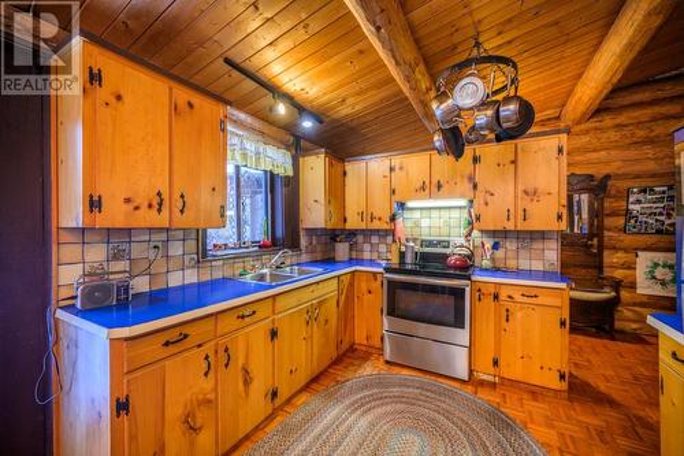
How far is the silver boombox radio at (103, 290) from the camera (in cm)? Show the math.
Edges: (74, 292), (132, 288)
Physical size ≈ 30.5 cm
Size in the image = √((132 − 74)² + (292 − 288)²) = 58 px
Focal length ≈ 280 px
Depth = focal length × physical size ÷ size in the image = 280 × 30.5 ÷ 58 = 147.2 cm
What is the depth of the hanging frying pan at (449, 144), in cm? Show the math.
Edges: (455, 125), (455, 159)
Physical size ≈ 28.3 cm
Size in the image = 159 − 125 = 34 px
Depth = focal length × physical size ÷ size in the image = 280 × 28.3 ÷ 34 = 233.1 cm
